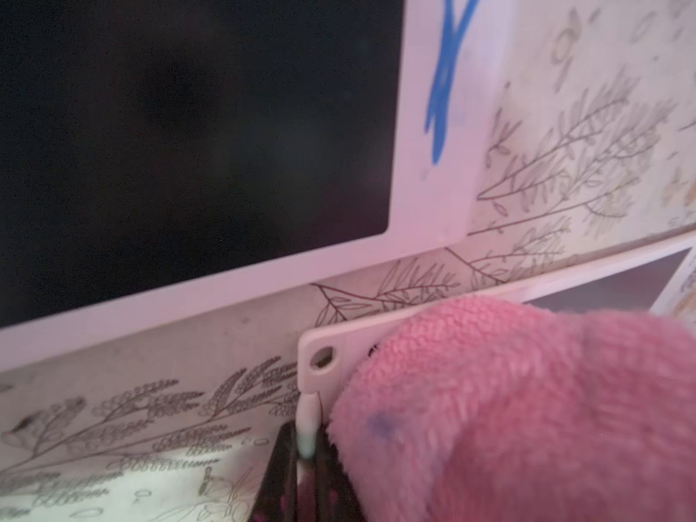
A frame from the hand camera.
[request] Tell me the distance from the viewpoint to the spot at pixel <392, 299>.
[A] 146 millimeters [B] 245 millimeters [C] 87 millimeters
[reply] C
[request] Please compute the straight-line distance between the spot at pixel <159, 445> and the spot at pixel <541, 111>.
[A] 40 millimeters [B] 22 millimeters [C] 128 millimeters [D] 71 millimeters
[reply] C
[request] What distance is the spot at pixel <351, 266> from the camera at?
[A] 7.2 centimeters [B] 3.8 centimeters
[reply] A
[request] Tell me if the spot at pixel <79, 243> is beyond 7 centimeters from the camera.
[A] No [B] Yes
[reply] A
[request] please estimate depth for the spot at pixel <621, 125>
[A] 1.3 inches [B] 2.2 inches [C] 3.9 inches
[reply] C
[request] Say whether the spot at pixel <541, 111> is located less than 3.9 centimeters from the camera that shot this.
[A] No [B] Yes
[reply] A
